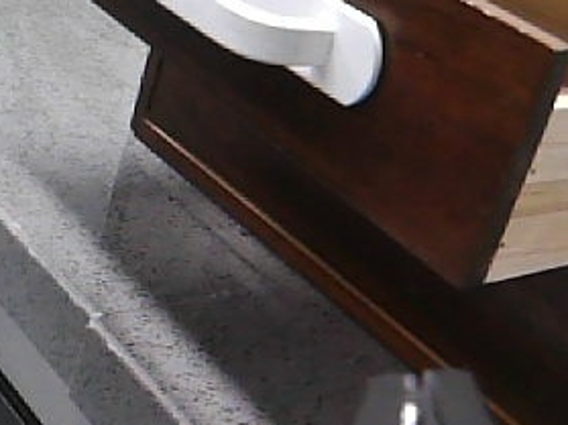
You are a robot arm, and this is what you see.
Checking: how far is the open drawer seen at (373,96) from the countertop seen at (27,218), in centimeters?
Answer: 23.0 centimetres
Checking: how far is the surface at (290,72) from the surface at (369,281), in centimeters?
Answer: 16.2 centimetres
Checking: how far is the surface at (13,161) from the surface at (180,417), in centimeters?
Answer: 20.3 centimetres
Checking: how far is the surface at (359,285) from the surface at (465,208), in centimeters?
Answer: 19.5 centimetres
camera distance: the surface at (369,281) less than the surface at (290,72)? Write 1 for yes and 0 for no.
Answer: 0
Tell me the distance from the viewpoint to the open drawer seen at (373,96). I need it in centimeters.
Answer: 31.5 centimetres
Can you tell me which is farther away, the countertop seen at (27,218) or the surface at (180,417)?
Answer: the countertop seen at (27,218)
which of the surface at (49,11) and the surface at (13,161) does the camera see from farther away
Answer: the surface at (49,11)
